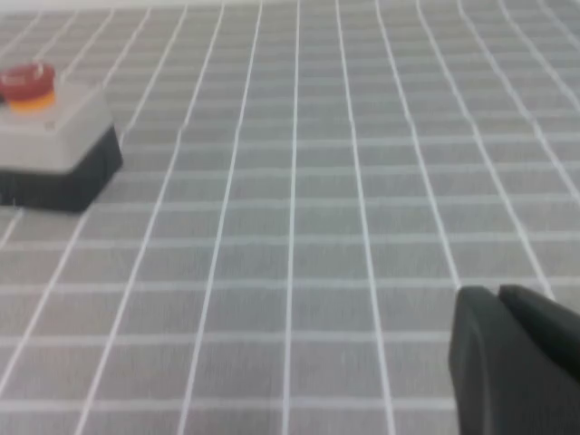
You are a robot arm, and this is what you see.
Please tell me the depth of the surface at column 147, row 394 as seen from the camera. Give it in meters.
The surface at column 147, row 394 sits 0.267 meters from the camera.
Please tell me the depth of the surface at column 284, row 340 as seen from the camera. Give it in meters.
The surface at column 284, row 340 sits 0.287 meters from the camera.
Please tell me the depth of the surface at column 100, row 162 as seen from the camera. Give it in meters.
The surface at column 100, row 162 sits 0.397 meters from the camera.
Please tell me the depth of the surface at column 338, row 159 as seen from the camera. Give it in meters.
The surface at column 338, row 159 sits 0.421 meters from the camera.
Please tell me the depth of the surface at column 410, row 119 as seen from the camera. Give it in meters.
The surface at column 410, row 119 sits 0.462 meters from the camera.
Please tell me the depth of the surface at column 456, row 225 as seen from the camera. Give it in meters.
The surface at column 456, row 225 sits 0.351 meters from the camera.
